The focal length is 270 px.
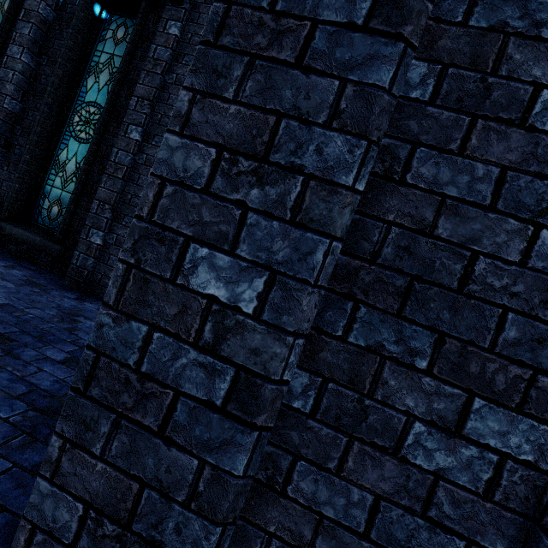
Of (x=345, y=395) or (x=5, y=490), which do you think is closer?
(x=345, y=395)

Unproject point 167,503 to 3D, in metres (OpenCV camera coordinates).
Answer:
(-0.40, 0.86, 1.02)

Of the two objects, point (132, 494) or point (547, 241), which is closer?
point (132, 494)

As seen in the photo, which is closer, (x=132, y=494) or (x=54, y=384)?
(x=132, y=494)

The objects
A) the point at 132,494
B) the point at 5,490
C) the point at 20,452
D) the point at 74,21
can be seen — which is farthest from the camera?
the point at 74,21

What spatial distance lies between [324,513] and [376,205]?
139cm

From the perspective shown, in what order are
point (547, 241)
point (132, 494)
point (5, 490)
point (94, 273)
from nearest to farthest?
point (132, 494) → point (547, 241) → point (5, 490) → point (94, 273)

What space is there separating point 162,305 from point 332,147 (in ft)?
2.86

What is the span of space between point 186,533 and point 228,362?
2.11 ft

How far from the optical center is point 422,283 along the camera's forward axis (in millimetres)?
1190

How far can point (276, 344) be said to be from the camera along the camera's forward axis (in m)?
0.99

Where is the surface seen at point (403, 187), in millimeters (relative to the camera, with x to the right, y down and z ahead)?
(579, -384, 1224)

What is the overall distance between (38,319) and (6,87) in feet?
17.1

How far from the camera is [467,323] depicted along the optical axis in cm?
115

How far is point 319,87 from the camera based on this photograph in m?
1.01

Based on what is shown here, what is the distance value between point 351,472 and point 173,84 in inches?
233

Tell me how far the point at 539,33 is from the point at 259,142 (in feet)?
4.28

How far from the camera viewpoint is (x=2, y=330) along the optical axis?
2760 millimetres

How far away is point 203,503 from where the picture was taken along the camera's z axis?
1002 millimetres

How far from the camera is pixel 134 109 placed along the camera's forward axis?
15.8 ft

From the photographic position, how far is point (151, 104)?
4.79 m

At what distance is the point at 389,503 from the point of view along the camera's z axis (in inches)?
45.9

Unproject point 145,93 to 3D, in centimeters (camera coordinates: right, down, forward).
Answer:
(-226, -316, 480)
